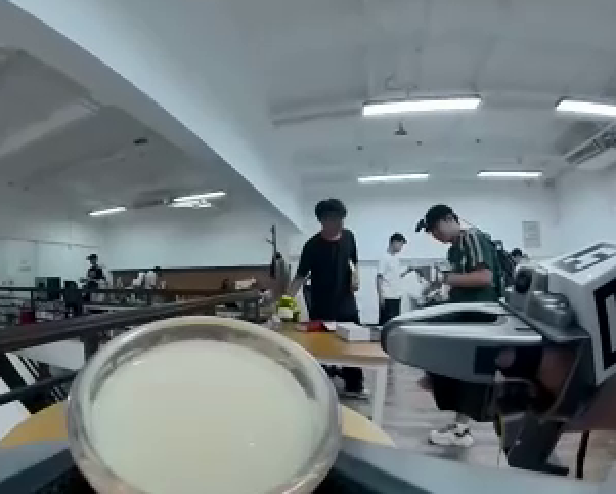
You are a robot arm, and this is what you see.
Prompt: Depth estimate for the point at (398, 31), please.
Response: It's roughly 315 cm from the lens.

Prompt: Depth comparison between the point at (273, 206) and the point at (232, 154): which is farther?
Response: The point at (273, 206) is more distant.

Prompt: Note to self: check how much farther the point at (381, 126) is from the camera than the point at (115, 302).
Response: My estimate is 111 cm.

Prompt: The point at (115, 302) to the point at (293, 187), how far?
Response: My estimate is 398 cm.

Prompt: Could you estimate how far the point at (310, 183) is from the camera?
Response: The depth is 712 cm.

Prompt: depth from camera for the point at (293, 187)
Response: I'd estimate 620 cm.

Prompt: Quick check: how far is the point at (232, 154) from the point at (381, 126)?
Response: It comes to 339 cm.

